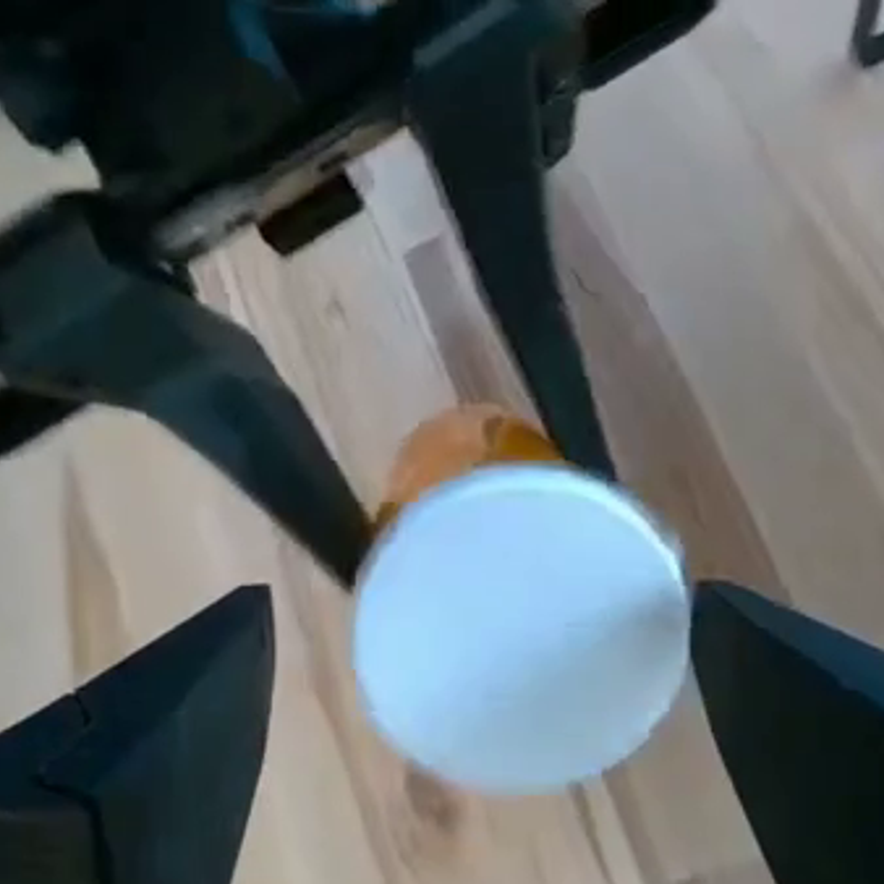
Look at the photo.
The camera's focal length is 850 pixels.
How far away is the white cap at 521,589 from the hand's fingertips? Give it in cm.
approx 0.9 cm
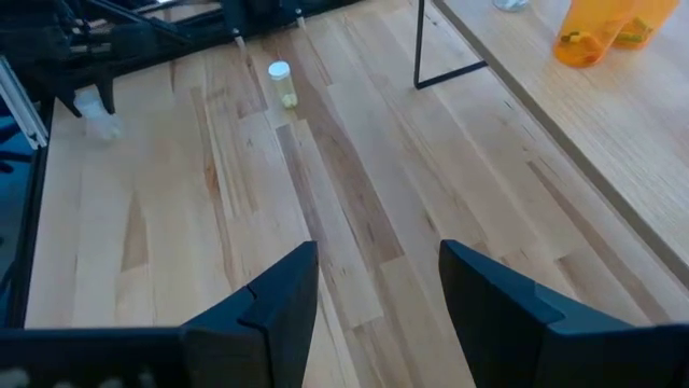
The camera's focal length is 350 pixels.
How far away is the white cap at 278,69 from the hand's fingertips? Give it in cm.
approx 39.5 cm
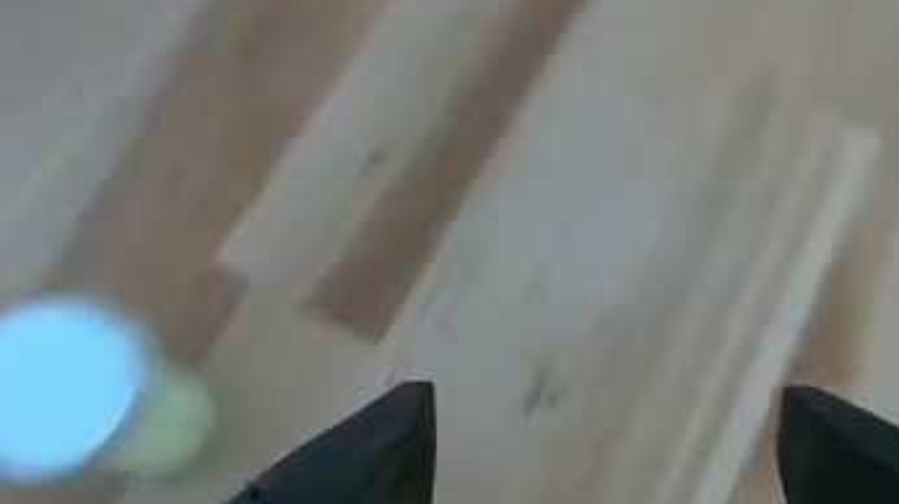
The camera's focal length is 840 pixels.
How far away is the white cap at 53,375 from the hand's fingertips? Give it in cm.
approx 9.2 cm
